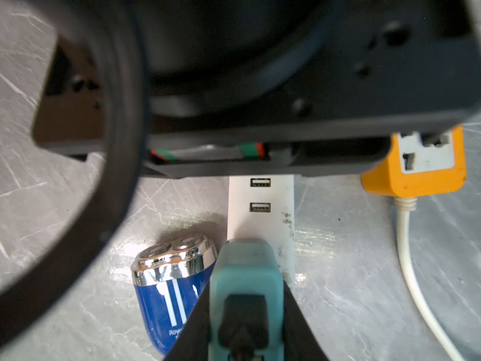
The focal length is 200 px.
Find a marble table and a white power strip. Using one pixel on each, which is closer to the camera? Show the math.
Marble table: at (353, 281), depth ≈ 16.0 cm
White power strip: at (260, 200), depth ≈ 12.4 cm
Depths: 12.4 < 16.0
Closer: white power strip
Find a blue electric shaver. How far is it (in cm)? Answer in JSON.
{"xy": [166, 290], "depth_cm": 12.5}
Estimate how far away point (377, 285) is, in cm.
16.0
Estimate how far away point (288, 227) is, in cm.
12.1
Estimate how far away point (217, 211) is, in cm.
15.8
